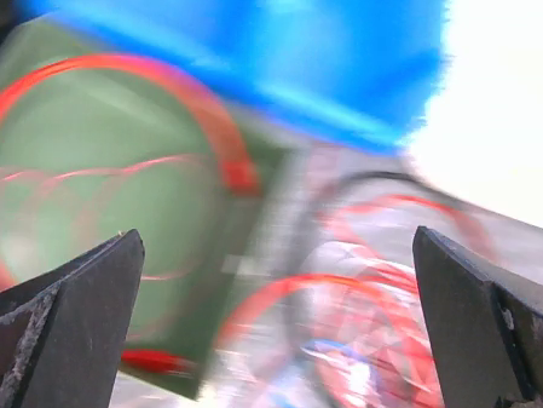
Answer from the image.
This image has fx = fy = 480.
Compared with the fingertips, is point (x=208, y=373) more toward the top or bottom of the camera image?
bottom
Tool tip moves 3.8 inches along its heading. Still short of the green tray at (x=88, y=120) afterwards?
yep
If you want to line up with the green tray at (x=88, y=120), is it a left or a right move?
left
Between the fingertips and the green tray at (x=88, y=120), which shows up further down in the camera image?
the fingertips
